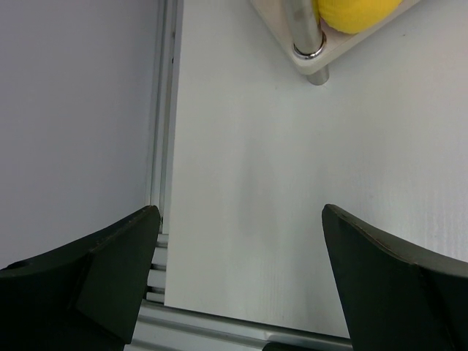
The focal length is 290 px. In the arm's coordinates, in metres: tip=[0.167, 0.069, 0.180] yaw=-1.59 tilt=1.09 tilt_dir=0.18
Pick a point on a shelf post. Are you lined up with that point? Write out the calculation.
Shelf post: pixel (303, 17)
Where the gripper would land, going straight down: (299, 220)
Gap right in the image ≈ 0.031 m
Gap up in the image ≈ 0.144 m
Image right, in the arm's axes = (cos(yaw), sin(yaw)) = (cos(-1.59), sin(-1.59)) = (-0.019, -1.000)
Image up, in the arm's axes = (-sin(yaw), cos(yaw)) = (1.000, -0.019)
Move = gap right * image right + gap up * image up = 0.031 * (-0.019, -1.000) + 0.144 * (1.000, -0.019) = (0.143, -0.034) m
Target = tip + move = (0.167, 0.069) + (0.143, -0.034) = (0.310, 0.035) m
Distance to move = sqrt(0.143^2 + (-0.034)^2) = 0.147 m
Lined up (within 0.02 m)? 0.147 >= 0.02, so no
